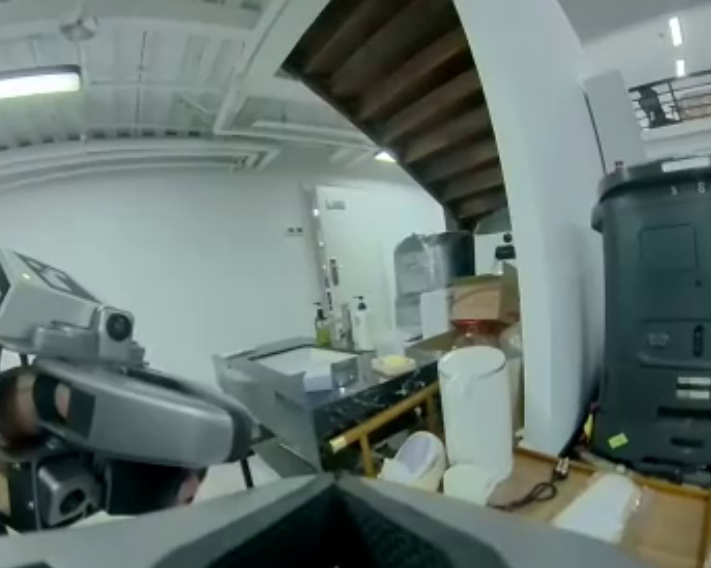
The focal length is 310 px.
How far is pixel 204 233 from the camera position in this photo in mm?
2934

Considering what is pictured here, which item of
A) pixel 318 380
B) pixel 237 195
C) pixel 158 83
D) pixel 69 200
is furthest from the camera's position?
pixel 237 195

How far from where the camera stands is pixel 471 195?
2.90 metres

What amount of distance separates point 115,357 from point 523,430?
102.7 centimetres

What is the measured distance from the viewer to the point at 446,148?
7.998ft

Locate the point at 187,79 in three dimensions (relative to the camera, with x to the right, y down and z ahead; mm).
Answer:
(-1262, -1617, 2076)

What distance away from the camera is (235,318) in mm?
2993

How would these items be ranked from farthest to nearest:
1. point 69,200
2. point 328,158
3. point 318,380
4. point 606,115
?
1. point 328,158
2. point 69,200
3. point 606,115
4. point 318,380

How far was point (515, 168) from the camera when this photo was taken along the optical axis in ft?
2.92

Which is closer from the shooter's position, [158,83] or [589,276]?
[589,276]

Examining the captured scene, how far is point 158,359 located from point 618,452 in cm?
321.8

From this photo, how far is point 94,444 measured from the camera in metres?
0.10

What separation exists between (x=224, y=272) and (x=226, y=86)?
5.523 feet

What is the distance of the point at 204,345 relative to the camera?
278.6 centimetres

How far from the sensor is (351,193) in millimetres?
3961

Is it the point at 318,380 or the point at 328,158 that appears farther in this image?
the point at 328,158

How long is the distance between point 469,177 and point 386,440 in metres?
2.61

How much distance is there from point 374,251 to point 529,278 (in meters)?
3.16

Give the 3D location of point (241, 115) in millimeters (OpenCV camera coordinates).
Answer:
(-1000, -1541, 2608)

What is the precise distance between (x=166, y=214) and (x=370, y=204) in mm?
2426

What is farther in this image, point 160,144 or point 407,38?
point 160,144

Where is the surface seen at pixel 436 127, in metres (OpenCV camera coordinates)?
(0.638, -1.252, 2.382)

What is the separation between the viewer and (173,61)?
1.84m
